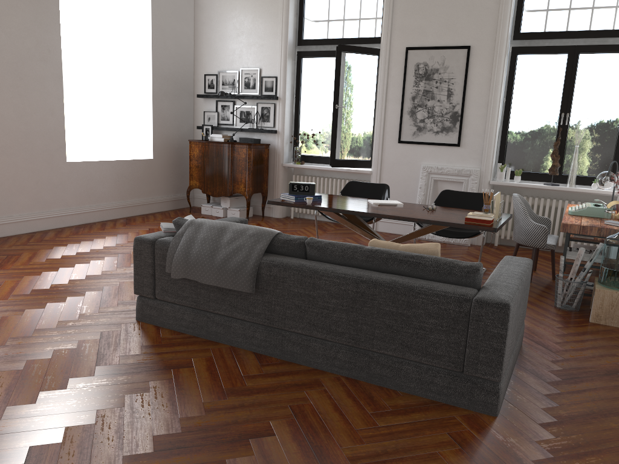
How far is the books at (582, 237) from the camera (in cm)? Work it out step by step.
Opposite edges: (573, 236), (594, 238)
Physical size ≈ 24.3 cm
Size in the image = √((594 - 573)² + (238 - 236)²) = 21 px
Focal length ≈ 540 px
Depth = focal length × physical size / size in the image = 540 × 24.3 / 21 = 624.9 cm
